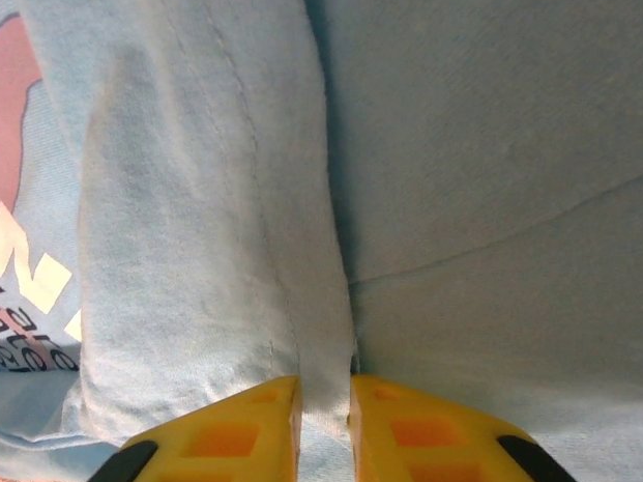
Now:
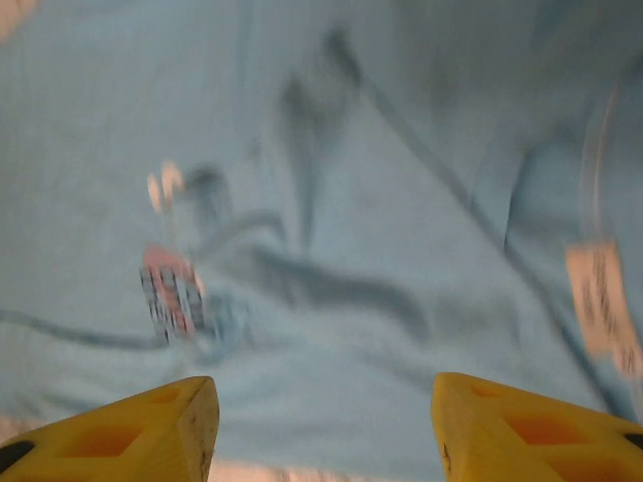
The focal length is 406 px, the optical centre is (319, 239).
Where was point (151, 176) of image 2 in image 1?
out of view
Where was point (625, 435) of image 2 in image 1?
on the gripper
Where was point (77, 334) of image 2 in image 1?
out of view
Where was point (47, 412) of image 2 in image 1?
out of view
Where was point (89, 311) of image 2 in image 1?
out of view
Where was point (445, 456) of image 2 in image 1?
on the gripper
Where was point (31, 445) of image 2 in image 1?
on the gripper
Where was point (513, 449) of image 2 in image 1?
on the gripper
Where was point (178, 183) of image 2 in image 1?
out of view
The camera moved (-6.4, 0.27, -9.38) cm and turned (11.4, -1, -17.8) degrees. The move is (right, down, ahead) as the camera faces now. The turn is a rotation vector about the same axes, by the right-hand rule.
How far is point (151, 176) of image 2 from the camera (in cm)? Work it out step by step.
Same point in image 1: out of view, so can't triangulate
Depth ≈ 25.1 cm
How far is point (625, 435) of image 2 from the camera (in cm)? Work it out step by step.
Same point in image 1: it moves with the camera, so can't triangulate
Depth ≈ 6.2 cm
